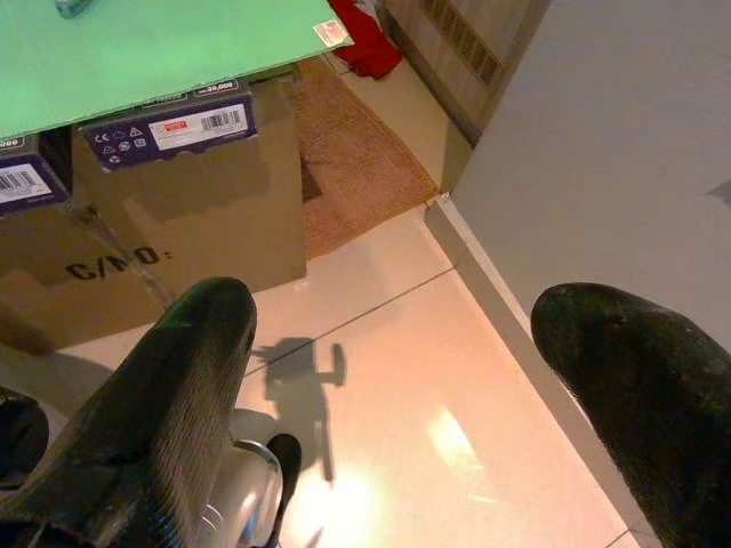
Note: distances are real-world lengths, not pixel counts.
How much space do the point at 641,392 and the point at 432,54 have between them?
1.002 m

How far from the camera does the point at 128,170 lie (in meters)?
0.463

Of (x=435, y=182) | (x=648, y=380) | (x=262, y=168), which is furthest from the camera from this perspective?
(x=435, y=182)

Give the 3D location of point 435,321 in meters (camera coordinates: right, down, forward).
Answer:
(0.140, 0.096, 0.872)

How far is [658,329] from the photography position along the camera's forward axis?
70 mm

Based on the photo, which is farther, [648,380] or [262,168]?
[262,168]

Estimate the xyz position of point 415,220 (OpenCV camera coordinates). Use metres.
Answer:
(0.109, -0.103, 0.943)

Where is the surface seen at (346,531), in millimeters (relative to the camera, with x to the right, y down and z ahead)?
(-24, 417, 733)

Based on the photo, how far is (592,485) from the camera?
30.80 inches

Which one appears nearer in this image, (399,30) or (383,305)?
(383,305)

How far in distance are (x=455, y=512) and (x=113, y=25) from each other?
2.592 feet

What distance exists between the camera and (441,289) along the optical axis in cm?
89.6

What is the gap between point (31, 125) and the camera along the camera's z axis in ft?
1.081

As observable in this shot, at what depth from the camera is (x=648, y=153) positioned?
490mm

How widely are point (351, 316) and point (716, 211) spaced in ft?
1.884

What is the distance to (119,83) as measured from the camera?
35.3cm

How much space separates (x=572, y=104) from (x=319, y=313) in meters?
0.538

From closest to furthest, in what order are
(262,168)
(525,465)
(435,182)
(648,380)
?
(648,380)
(262,168)
(525,465)
(435,182)

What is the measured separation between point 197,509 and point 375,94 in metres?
1.068

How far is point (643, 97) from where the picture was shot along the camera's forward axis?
0.470 meters

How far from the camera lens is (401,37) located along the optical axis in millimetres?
1016

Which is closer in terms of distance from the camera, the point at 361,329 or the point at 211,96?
the point at 211,96

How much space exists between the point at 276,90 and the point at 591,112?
359 millimetres
